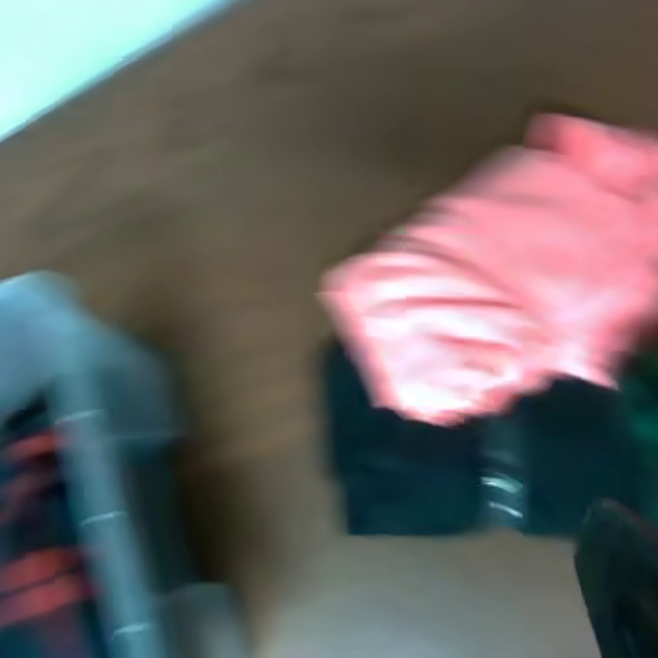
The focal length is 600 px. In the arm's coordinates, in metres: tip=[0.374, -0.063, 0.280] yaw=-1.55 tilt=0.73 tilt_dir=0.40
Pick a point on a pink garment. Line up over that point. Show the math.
Pink garment: pixel (510, 293)
Spot straight below the gripper: (428, 494)
Gap right in the image ≈ 0.051 m
Gap up in the image ≈ 0.109 m
Image right, in the arm's axes = (cos(yaw), sin(yaw)) = (cos(-1.55), sin(-1.55)) = (0.021, -1.000)
Image up, in the arm's axes = (-sin(yaw), cos(yaw)) = (1.000, 0.021)
Move = gap right × image right + gap up × image up = 0.051 × (0.021, -1.000) + 0.109 × (1.000, 0.021) = (0.110, -0.049) m
Goal = tip + move = (0.374, -0.063) + (0.110, -0.049) = (0.484, -0.112) m
Length of the move = √(0.110² + (-0.049)²) = 0.120 m
Lined up already (within 0.02 m)? 0.120 ≥ 0.02, so no
